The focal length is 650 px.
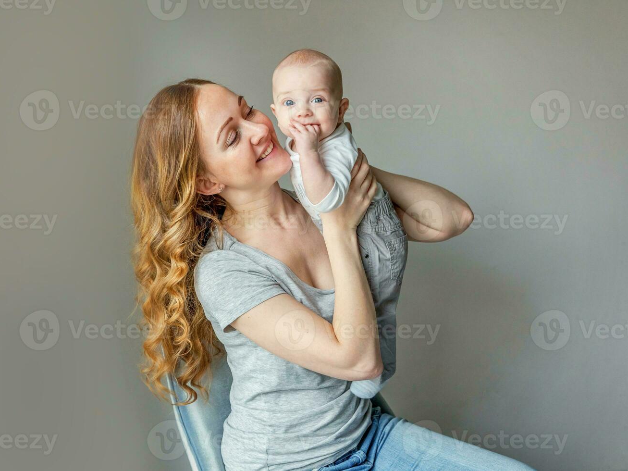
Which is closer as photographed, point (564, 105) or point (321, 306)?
point (321, 306)

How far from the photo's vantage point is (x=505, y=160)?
2.58 m

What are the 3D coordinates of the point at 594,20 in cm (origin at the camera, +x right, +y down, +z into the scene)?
(111, -85, 254)

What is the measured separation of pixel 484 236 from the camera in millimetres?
2624

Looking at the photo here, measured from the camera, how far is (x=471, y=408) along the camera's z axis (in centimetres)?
271

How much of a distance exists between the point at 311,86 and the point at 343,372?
2.06 ft

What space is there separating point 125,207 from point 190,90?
0.62 metres

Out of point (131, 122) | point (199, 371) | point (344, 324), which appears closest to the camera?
point (344, 324)

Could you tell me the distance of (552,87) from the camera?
256 centimetres

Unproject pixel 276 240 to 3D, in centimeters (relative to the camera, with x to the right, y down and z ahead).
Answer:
(-9, 1, 156)

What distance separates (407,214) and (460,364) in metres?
1.20

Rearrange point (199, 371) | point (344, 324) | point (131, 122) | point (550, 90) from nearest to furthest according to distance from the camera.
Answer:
point (344, 324), point (199, 371), point (131, 122), point (550, 90)

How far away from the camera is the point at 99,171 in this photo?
191 cm

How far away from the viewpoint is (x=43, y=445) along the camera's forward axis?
1655mm

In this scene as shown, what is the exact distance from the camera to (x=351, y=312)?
1.38 m

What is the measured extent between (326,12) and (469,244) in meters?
1.07

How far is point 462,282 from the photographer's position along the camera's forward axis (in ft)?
8.69

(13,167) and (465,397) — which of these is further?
(465,397)

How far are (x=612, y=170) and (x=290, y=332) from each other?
5.96ft

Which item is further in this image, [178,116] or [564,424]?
[564,424]

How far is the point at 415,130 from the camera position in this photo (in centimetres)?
256

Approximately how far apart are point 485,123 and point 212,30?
111 cm

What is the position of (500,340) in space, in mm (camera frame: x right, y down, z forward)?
(771, 434, 2677)
